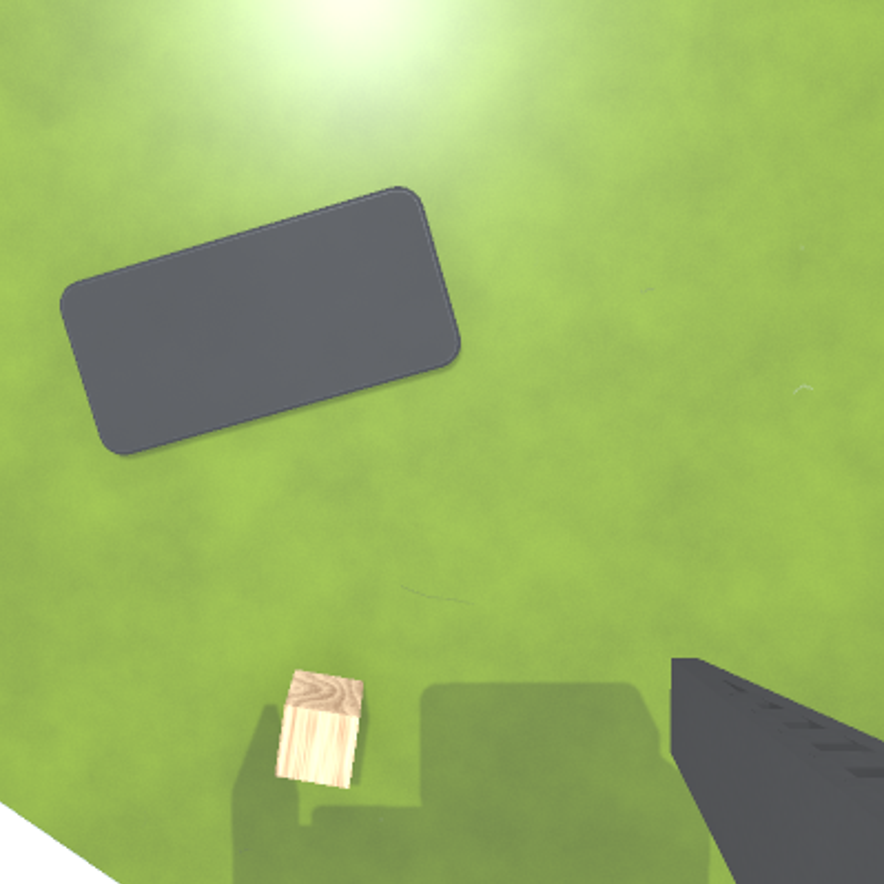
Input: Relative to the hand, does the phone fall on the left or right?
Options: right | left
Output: left
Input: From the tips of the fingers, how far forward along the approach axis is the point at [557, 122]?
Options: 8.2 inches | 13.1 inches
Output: 8.2 inches
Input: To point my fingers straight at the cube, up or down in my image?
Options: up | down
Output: down
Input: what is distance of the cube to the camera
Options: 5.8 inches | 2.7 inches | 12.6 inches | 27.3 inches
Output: 12.6 inches
